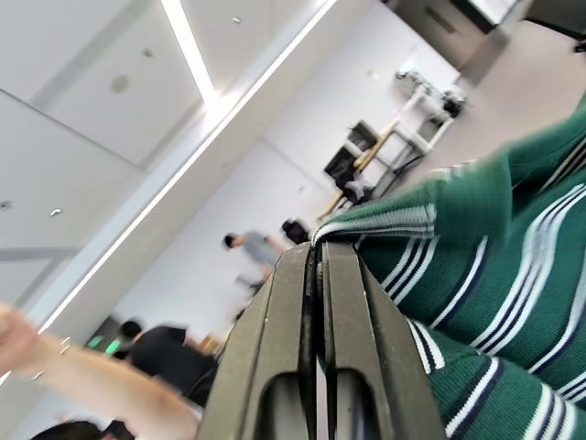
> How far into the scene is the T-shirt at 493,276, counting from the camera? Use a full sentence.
Measured from the camera, the T-shirt at 493,276 is 9.9 cm away.
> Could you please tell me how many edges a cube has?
A cube has twelve edges.
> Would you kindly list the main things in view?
Gripper jaws, striped fabric, people, an arm, ceiling, wall, floor, background equipment
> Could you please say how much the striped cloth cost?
Sorry, I can't tell its price from the photo.
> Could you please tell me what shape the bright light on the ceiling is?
It is a long, straight, narrow strip.
